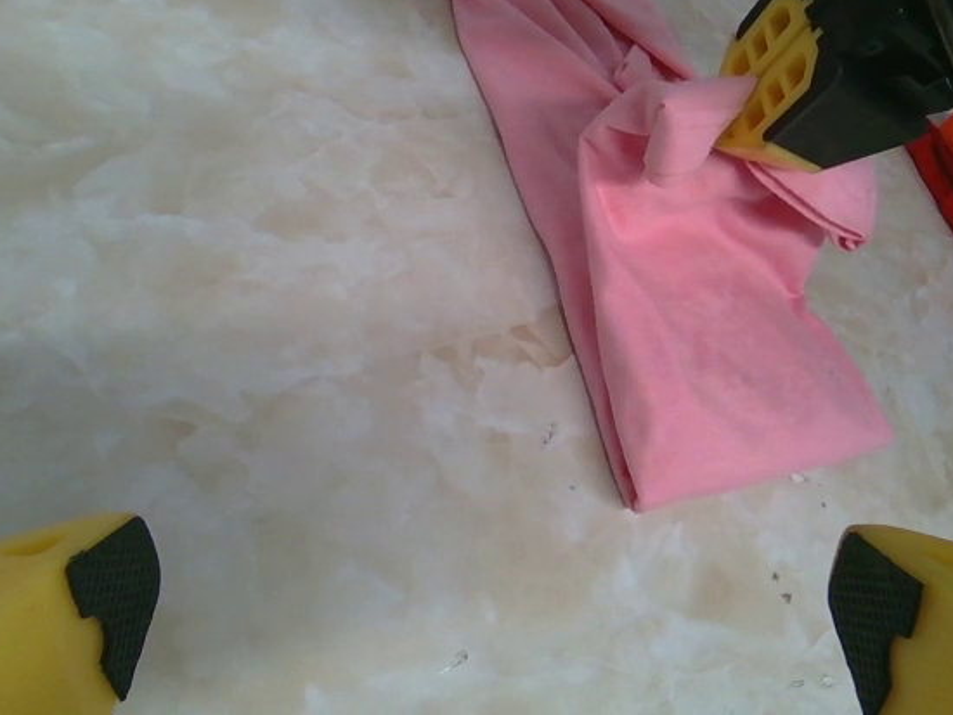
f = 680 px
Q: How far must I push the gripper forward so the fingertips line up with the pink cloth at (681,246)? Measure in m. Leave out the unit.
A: 0.223
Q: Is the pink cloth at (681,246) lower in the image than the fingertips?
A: no
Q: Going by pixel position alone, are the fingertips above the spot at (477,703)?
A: yes
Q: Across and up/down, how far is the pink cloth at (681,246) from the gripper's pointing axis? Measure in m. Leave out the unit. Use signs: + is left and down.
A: (-0.086, 0.041)
